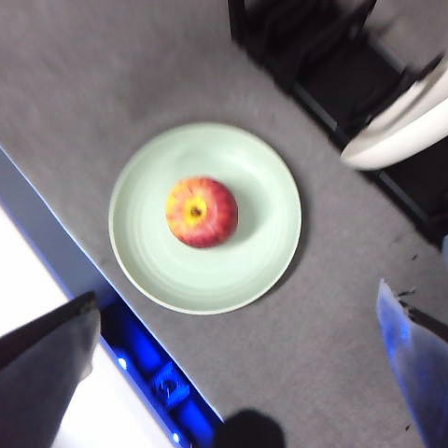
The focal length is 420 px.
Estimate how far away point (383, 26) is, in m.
0.497
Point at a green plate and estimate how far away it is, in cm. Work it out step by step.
Location: (249, 271)
Opposite edges: (108, 218), (301, 218)
Size in pixels = 301 − 108 = 193 px
True size ≈ 19.9 cm
Depth = focal length × true size / size in pixels = 420 × 19.9 / 193 = 43.3 cm
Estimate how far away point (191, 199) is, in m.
0.391
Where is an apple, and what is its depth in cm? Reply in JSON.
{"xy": [201, 212], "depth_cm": 39.0}
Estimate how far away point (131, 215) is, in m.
0.446
